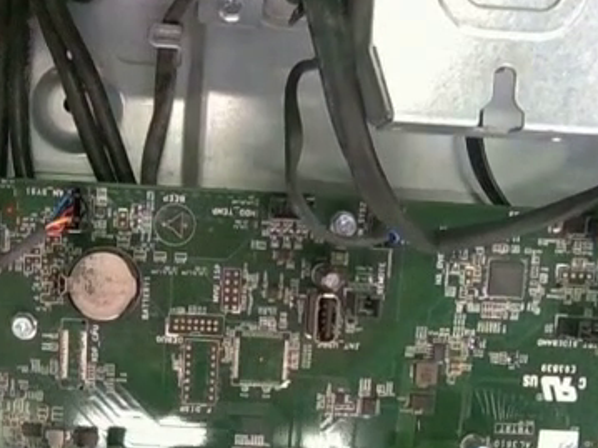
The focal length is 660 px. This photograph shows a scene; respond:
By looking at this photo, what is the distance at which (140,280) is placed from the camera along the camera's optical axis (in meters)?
0.197

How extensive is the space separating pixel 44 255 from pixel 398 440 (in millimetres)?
126

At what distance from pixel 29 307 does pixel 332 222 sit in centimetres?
9.7

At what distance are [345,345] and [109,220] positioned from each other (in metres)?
0.083

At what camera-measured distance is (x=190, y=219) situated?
0.656 feet

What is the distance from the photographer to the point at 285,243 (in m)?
0.205

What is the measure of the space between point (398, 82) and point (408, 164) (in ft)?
0.337

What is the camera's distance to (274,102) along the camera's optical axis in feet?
0.716

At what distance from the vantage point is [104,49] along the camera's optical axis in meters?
0.212

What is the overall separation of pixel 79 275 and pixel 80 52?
0.226 ft

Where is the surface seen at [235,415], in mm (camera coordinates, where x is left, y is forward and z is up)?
(20, 202, -60)

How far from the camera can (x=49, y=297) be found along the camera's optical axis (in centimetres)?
19.3

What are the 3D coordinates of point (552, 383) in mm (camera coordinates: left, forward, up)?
(-81, 218, -52)

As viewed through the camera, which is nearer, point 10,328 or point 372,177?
point 372,177

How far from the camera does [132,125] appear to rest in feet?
0.699

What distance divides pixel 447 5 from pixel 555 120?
2.9 centimetres

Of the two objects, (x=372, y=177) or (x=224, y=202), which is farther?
(x=224, y=202)

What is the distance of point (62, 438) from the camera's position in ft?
0.627

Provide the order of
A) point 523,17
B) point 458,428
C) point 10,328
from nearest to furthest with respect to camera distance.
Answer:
point 523,17 < point 10,328 < point 458,428

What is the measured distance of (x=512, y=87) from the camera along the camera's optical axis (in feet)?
0.415

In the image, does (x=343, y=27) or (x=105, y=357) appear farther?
(x=105, y=357)

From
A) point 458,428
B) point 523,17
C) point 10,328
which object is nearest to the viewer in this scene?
point 523,17

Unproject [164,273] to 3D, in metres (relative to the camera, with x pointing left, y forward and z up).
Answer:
(0.041, 0.199, -0.015)
